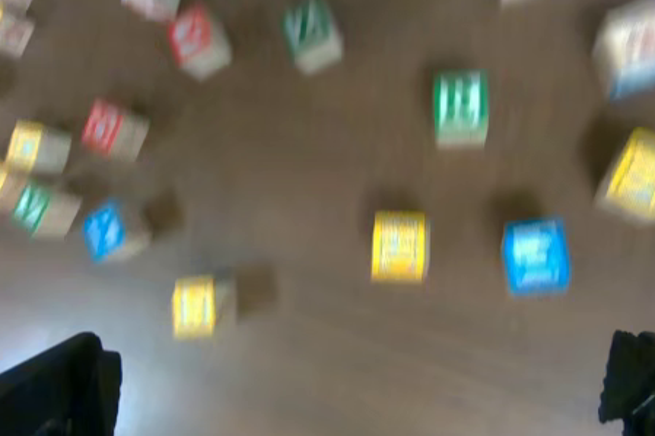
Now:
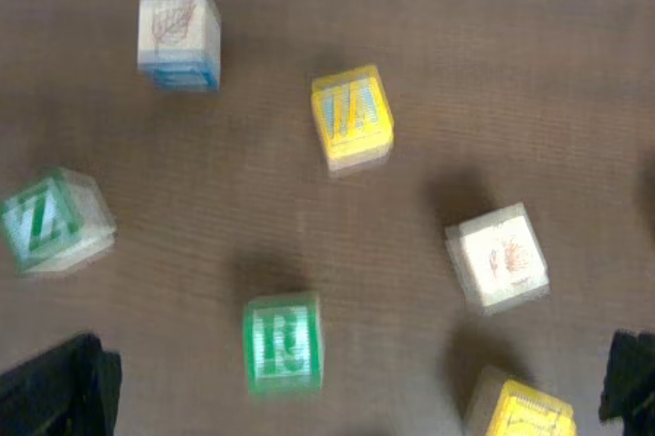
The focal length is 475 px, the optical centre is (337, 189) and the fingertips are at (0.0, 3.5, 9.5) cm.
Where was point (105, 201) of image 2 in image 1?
[339, 24]
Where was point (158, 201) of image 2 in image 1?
[374, 25]
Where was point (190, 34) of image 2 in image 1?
out of view
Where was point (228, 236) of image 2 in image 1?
[422, 50]
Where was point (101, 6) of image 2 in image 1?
out of view
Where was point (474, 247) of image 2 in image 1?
[618, 30]
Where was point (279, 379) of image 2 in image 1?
[456, 125]
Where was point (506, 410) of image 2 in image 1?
[633, 149]
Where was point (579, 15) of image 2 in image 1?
out of view
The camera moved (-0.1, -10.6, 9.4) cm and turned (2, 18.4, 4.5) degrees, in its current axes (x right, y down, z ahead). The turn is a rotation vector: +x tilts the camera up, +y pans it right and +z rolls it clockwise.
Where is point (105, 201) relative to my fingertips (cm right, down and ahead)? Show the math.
Match in image 1: (339, 24)
Lens distortion: small
With the camera's turn undone = (339, 24) rotated by (-2, -18.4, -4.5) degrees = (169, 40)
Shift in y = 40 − 201 = -161 px
Pixels from centre = 40 − 189 = -149 px
Depth = (focal length × move down − pixels from centre × move ahead) / shift = (475 × (-10.6) − (-149) × 9.4) / (-161) = (-5035 − (-1400.6)) / (-161) = -3634.4 / (-161) = 22.6 cm
Right of the camera = (x − centre x) × depth / focal length = (105 − 337) × 22.6 / 475 = -11.0 cm
Down from the camera = (y − centre y) × depth / focal length = (201 − 189) × 22.6 / 475 = 0.6 cm
Offset = (right, down, depth) − fingertips = (-11.0, 0.6, 22.6) − (0.0, 3.5, 9.5) = (-11.0, -2.9, 13.1) cm
Between the fingers? no
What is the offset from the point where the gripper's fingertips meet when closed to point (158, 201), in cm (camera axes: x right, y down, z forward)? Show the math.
Match in image 1: (374, 25)
Lens distortion: small
With the camera's turn undone = (374, 25) rotated by (-2, -18.4, -4.5) degrees = (207, 42)
Shift in y = 42 − 201 = -159 px
Pixels from centre = 42 − 189 = -147 px
Depth = (focal length × move down − pixels from centre × move ahead) / shift = (475 × (-10.6) − (-147) × 9.4) / (-159) = (-5035 − (-1381.8)) / (-159) = -3653.2 / (-159) = 23.0 cm
Right of the camera = (x − centre x) × depth / focal length = (158 − 337) × 23.0 / 475 = -8.7 cm
Down from the camera = (y − centre y) × depth / focal length = (201 − 189) × 23.0 / 475 = 0.6 cm
Offset = (right, down, depth) − fingertips = (-8.7, 0.6, 23.0) − (0.0, 3.5, 9.5) = (-8.7, -2.9, 13.5) cm
Between the fingers? no
